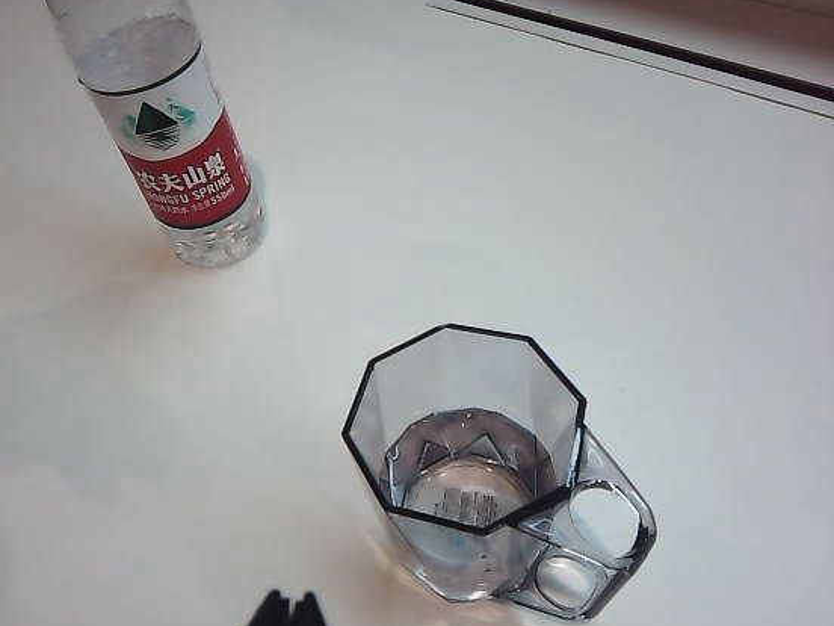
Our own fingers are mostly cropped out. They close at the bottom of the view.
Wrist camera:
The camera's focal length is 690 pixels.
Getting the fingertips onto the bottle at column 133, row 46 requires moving 10.0 centimeters to the left, 3.7 centimeters up and 27.9 centimeters forward.
